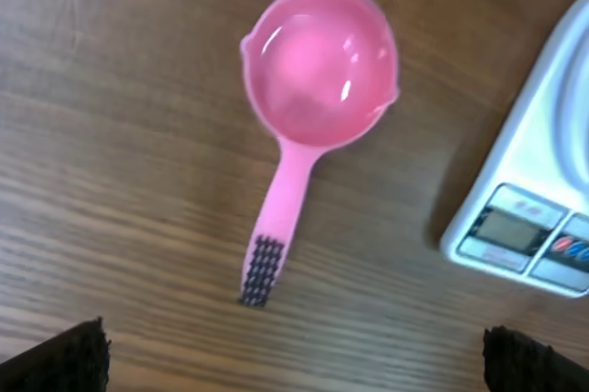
In the picture, would the pink plastic scoop seen at <318, 47> be moved right or left to get to the white scale seen at <540, 231>?
Answer:
Right
If the gripper has to get away from the pink plastic scoop seen at <318, 47>, which way should it move vertically in the image, down or up?
Answer:
Down
To place the pink plastic scoop seen at <318, 47> at the white scale seen at <540, 231>, would a person move it down or up in the picture?
Answer:
Down
